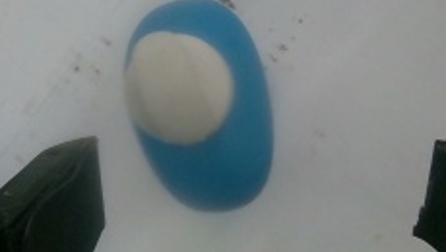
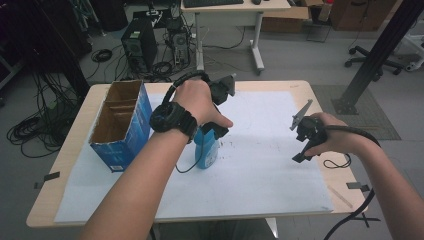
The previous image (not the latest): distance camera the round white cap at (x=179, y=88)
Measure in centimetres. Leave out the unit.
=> 12.1
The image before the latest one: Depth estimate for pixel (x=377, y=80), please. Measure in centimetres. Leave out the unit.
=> 30.3
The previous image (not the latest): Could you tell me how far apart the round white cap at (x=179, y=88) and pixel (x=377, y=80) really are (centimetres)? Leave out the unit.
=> 22.1
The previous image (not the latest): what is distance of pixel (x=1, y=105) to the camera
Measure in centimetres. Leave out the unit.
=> 33.6
